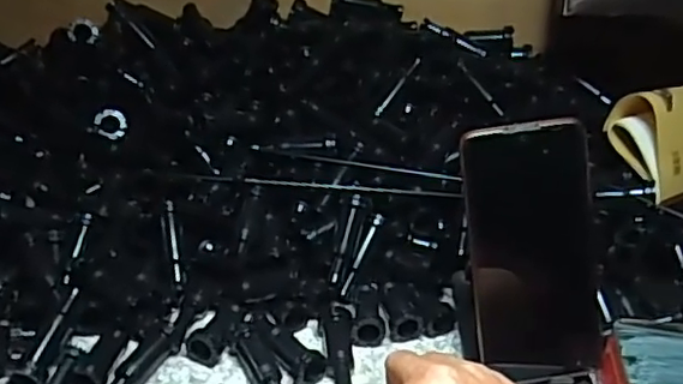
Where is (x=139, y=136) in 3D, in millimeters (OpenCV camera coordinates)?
(-165, -46, 605)

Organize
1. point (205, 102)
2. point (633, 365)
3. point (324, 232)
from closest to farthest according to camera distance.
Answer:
point (633, 365)
point (324, 232)
point (205, 102)

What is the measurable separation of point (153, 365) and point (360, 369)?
13.7 centimetres

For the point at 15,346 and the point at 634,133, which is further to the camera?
the point at 634,133

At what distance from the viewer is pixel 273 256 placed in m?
0.522

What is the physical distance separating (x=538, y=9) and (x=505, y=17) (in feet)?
0.101

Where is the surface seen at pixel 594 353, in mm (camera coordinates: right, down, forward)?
(164, 104, 467)

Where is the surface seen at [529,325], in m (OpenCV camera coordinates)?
(0.121, 0.086, 0.466)

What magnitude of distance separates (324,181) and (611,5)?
26.4 centimetres

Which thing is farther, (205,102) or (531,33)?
(531,33)

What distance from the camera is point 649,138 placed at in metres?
0.578

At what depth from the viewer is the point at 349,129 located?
60.3 cm

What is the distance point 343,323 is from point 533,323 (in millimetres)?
128

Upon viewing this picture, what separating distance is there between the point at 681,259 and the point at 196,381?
0.376m

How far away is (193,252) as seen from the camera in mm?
526

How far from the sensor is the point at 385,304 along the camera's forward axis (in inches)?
21.10

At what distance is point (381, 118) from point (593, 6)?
19.0cm

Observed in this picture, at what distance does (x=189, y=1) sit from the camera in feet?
2.292

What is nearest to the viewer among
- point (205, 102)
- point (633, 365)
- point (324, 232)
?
point (633, 365)

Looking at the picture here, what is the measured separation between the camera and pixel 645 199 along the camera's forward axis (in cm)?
56.4

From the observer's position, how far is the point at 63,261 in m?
0.539

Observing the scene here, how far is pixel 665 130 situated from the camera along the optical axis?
0.569 meters

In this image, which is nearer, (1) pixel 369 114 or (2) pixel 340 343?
(2) pixel 340 343
